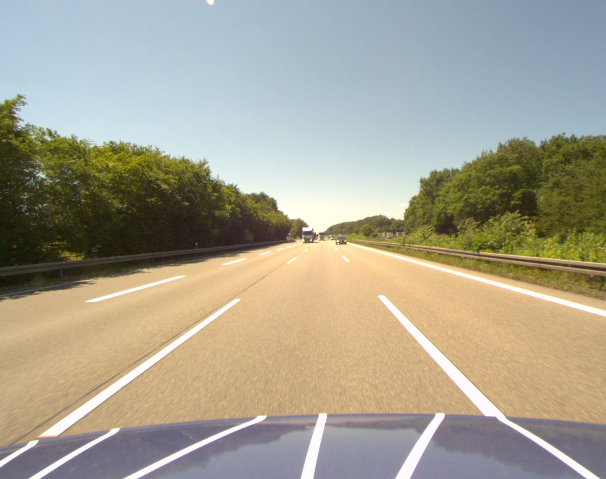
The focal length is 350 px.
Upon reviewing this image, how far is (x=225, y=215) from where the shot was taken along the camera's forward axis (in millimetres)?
41715

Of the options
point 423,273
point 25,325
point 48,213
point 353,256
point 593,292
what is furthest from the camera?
point 353,256

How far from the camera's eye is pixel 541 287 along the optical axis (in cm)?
942

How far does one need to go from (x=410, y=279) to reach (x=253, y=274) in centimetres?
719

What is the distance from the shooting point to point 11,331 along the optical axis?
703cm

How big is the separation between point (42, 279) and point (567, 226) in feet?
172

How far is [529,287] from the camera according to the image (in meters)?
9.74

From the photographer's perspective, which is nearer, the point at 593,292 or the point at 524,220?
the point at 593,292

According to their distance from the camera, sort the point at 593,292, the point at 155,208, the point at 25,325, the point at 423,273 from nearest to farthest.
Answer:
the point at 25,325, the point at 593,292, the point at 423,273, the point at 155,208

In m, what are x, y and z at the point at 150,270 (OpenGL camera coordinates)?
(-8.26, -1.70, -19.41)

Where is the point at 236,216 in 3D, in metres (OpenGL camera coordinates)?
(-9.26, 3.17, -49.40)

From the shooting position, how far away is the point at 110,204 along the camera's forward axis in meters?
18.3

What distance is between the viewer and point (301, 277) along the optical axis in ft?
45.3

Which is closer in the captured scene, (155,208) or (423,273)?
(423,273)

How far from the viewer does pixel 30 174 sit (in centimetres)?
1508

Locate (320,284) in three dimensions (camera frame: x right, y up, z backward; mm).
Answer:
(644, -1537, -11905)

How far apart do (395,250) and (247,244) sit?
84.9ft

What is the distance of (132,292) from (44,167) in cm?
838

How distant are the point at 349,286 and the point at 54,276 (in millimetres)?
15600

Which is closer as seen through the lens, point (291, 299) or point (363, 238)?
point (291, 299)

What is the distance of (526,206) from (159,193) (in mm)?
54191

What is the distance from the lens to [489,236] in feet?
49.0

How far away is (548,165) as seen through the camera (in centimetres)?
5077
